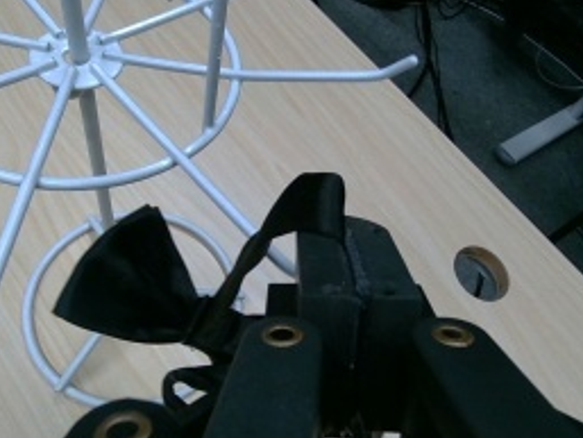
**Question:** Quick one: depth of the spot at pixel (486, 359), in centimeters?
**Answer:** It's roughly 7 centimeters from the lens.

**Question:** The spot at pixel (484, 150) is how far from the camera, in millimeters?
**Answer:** 1384 millimeters.

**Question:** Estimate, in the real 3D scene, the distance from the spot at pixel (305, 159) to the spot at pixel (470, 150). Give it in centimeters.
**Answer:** It comes to 108 centimeters.

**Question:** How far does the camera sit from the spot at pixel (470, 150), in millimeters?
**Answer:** Approximately 1371 millimeters.

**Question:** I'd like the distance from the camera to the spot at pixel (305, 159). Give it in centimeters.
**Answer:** 42 centimeters from the camera.

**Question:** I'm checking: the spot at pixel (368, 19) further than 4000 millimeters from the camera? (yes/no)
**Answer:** No

